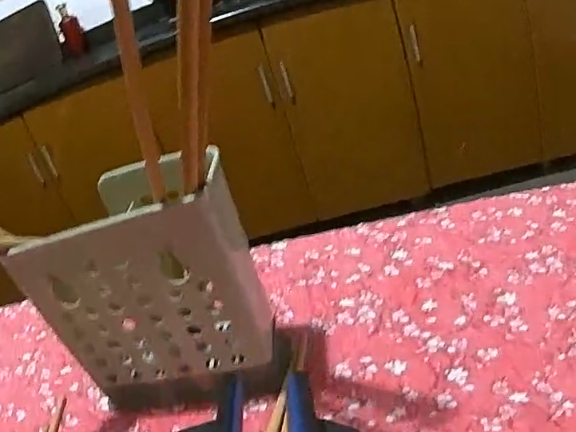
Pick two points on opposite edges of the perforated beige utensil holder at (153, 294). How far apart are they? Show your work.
True size ≈ 15.2 cm
Edge pixels: (99, 179), (174, 402)
Size in the image = √((174 - 99)² + (402 - 179)²) = 235 px
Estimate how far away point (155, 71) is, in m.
1.284
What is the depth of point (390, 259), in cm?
37.7
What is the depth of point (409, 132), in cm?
139.4
